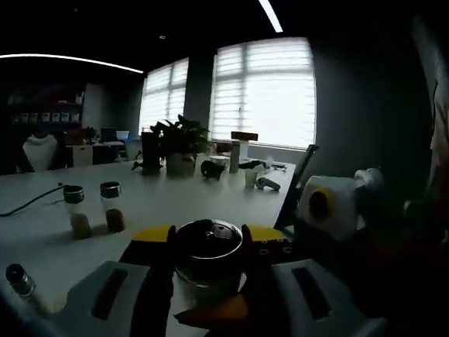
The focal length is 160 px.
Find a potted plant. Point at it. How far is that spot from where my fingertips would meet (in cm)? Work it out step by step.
Where the fingertips would meet: pixel (207, 216), depth ≈ 12.4 cm
Potted plant: pixel (183, 138), depth ≈ 96.6 cm
Forward = object depth - fingertip depth = 96.6 - 12.4 = 84.2 cm
Right of the fingertips ≈ -15.6 cm
Down from the fingertips ≈ -14.5 cm
Total distance = sqrt(forward^2 + right^2 + down^2) = sqrt(84.2^2 + (-15.6)^2 + (-14.5)^2) = 86.9 cm
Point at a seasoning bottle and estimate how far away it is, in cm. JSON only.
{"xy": [73, 192], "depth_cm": 25.3}
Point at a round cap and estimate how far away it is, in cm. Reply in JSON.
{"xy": [111, 188], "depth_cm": 32.3}
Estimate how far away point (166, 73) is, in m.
3.421
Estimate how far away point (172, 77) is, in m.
3.303
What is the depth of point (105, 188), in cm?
31.7
